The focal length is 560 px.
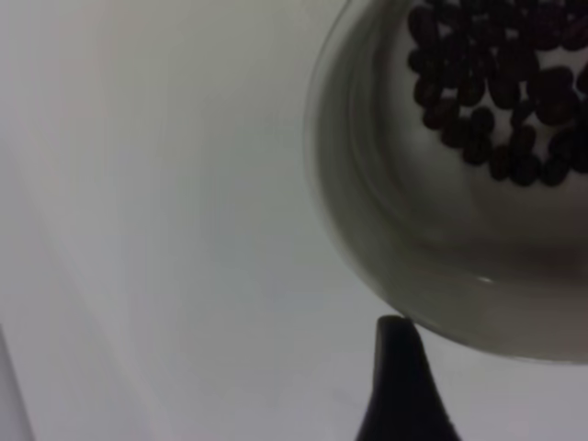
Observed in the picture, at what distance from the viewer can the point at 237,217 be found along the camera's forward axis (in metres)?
0.252

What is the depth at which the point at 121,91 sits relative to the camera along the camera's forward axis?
0.245 m

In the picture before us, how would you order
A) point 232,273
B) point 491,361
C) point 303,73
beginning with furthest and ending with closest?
point 232,273 > point 491,361 > point 303,73

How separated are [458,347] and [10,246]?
0.835 ft

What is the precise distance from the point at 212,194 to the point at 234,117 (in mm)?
40

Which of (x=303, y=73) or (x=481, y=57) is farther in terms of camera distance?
(x=303, y=73)

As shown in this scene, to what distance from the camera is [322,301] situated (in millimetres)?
256

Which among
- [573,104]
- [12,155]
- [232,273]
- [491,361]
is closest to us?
[573,104]

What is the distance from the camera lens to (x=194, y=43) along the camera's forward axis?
0.721 feet

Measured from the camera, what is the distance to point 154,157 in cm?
25.4

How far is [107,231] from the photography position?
0.290m

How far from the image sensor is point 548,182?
0.191 m

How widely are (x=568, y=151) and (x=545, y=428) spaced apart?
0.407 feet

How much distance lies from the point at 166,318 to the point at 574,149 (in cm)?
21.4

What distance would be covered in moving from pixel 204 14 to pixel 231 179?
67 mm

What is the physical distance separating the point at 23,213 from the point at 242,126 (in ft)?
0.512

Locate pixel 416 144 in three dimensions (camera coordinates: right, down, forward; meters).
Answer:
(0.042, -0.030, 0.203)

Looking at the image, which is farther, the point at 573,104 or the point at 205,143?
the point at 205,143

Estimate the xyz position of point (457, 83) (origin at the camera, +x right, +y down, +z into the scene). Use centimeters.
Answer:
(5.2, -4.8, 18.7)

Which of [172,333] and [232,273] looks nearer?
[232,273]

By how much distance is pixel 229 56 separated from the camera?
0.710ft

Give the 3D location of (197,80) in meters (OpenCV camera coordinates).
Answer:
(-0.041, -0.059, 0.227)

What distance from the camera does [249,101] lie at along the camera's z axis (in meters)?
0.222
